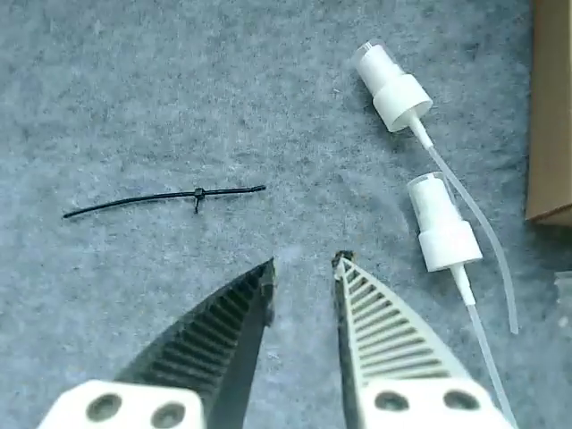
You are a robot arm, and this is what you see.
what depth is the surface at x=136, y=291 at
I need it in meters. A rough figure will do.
Approx. 0.20 meters

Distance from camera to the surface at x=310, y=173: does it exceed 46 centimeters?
Nope

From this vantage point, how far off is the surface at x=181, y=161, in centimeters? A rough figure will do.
Approx. 21 centimeters

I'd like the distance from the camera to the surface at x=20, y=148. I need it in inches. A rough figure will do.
Approx. 9 inches

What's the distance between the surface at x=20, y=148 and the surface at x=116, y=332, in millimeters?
Approx. 122 millimeters

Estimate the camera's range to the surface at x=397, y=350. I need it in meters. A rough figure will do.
Approx. 0.09 meters

